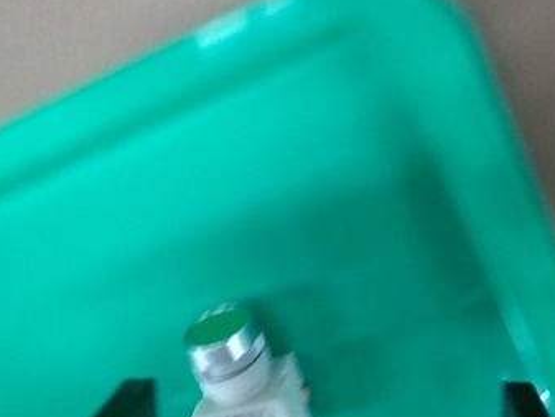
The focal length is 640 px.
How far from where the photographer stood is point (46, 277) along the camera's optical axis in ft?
0.878

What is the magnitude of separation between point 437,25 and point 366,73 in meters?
0.037

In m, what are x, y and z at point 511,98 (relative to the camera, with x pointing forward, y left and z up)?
(0.209, -0.080, 0.038)

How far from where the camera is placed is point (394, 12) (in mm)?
180

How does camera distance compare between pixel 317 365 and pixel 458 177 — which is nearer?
pixel 458 177

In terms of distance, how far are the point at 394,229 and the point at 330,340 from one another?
5.7 cm

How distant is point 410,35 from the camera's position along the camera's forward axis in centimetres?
18.6

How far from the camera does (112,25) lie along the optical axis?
0.221 metres

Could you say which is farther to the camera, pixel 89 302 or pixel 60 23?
pixel 89 302

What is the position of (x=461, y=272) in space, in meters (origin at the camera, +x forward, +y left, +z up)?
(0.240, -0.071, -0.025)

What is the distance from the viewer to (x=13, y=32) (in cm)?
22.8

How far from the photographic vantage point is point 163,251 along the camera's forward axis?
0.837ft

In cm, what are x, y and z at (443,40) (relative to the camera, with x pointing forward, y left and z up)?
(18.1, -4.9, 4.9)

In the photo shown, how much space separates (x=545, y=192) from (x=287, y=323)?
4.48 inches

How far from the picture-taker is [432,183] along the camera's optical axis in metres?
0.226

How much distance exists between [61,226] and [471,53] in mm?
165

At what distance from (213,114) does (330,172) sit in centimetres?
4.6

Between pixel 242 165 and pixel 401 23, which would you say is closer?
pixel 401 23

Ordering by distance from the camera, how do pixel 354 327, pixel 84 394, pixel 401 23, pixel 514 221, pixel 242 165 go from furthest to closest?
pixel 84 394 → pixel 354 327 → pixel 242 165 → pixel 514 221 → pixel 401 23

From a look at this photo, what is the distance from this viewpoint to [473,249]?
235 millimetres

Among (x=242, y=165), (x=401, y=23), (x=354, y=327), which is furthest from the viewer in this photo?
(x=354, y=327)

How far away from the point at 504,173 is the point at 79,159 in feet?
0.489

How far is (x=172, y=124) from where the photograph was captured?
23.1cm
